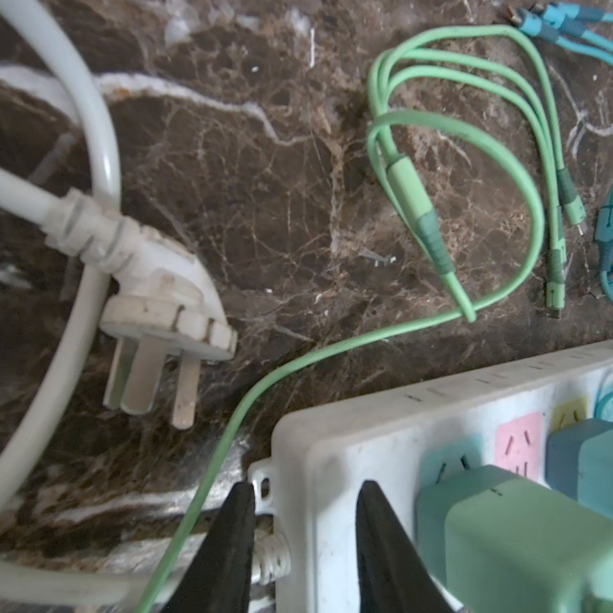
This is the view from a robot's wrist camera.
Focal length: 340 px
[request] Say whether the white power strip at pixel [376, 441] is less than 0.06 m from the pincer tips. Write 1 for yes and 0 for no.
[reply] 1
